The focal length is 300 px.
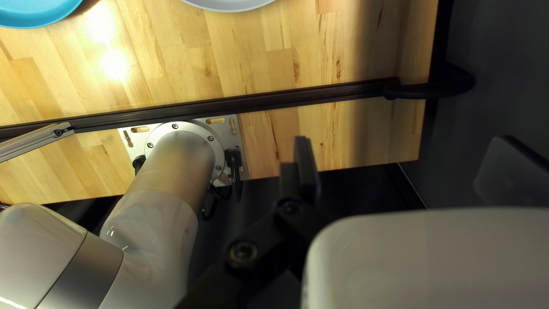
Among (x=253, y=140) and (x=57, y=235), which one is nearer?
(x=57, y=235)

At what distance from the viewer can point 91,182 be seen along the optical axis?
531 mm

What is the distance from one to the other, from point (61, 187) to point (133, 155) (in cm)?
16.4

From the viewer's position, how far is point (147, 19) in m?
0.393

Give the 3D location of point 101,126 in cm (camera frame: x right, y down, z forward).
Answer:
(-25.7, -4.0, 45.9)

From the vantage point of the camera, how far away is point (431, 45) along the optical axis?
410mm

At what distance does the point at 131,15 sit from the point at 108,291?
0.329 meters

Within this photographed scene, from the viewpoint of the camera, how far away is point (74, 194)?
1.787 ft

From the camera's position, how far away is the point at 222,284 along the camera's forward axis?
0.283ft

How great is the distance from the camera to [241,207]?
570 millimetres

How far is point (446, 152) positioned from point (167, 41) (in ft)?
1.661

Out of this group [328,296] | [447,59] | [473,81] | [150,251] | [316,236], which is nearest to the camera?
[328,296]

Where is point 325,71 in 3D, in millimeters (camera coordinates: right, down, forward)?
(75, -114, 428)

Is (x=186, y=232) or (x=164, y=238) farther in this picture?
(x=186, y=232)

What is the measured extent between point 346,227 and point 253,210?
19.50 inches

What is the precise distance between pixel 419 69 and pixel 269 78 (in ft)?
0.697

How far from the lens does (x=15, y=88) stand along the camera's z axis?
440mm

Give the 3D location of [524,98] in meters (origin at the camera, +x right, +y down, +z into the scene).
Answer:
(0.326, -0.070, 0.392)

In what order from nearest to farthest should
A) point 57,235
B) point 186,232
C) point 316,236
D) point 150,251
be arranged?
1. point 316,236
2. point 57,235
3. point 150,251
4. point 186,232

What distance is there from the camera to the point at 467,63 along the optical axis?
470mm

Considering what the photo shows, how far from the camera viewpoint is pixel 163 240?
298 mm

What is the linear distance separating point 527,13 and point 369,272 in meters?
0.464
